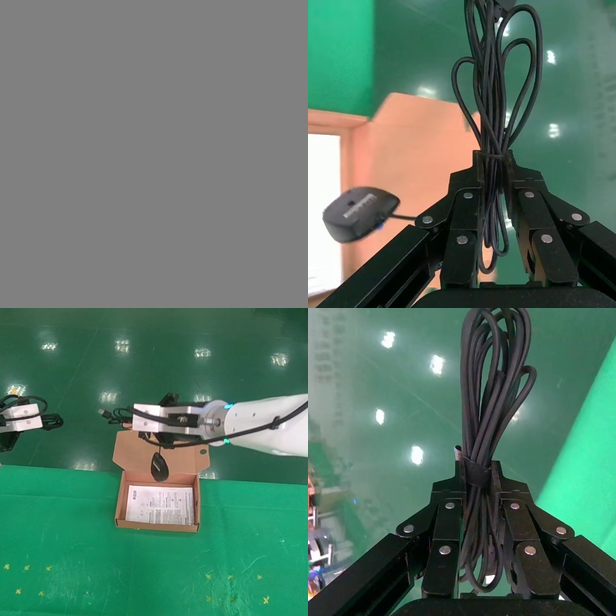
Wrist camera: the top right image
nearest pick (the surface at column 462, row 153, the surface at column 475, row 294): surface at column 475, row 294
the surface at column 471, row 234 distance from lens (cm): 9.1
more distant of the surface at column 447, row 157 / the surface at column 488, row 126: surface at column 447, row 157
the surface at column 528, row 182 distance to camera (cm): 12.2
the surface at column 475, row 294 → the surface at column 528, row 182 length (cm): 6.6
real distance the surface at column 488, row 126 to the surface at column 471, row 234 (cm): 6.5
